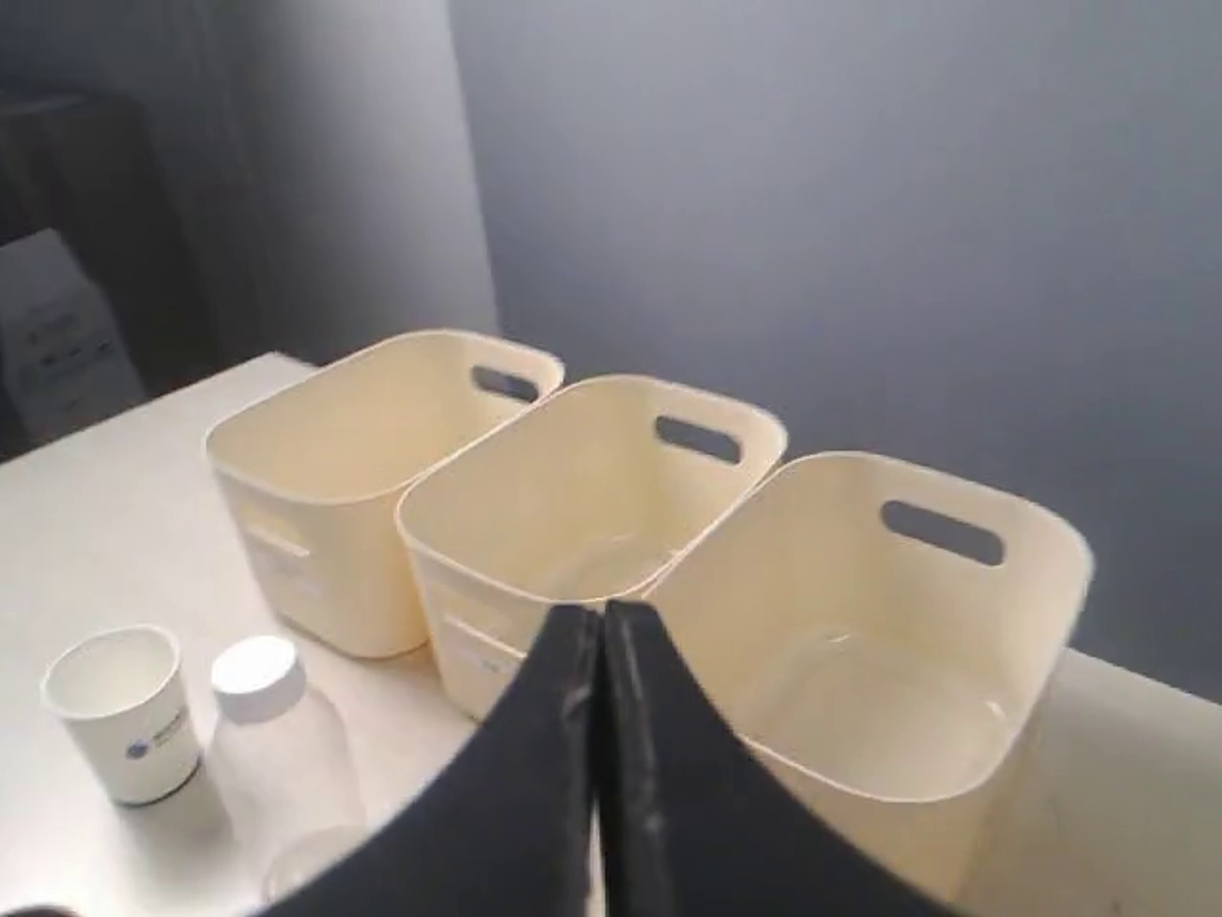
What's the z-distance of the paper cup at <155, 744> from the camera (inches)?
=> 20.9in.
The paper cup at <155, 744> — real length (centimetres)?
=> It comes to about 10.0cm.
